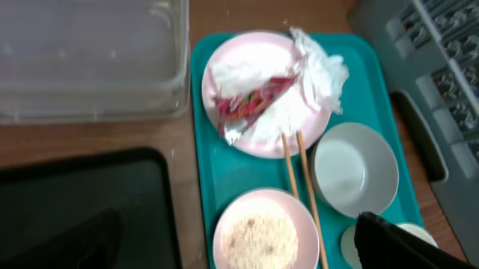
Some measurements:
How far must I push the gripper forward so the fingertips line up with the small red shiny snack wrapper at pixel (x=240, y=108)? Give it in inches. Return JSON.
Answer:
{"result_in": 7.6}
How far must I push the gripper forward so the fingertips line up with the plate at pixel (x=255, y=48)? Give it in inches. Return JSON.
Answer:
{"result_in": 11.9}
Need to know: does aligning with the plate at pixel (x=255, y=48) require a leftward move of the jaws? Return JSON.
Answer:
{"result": false}
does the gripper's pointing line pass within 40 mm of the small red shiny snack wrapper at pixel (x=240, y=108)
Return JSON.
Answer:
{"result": true}
